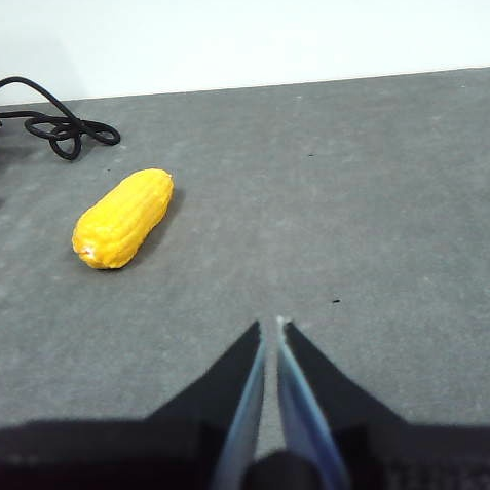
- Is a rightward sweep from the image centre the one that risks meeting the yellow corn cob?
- no
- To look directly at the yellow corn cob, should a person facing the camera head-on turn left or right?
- right
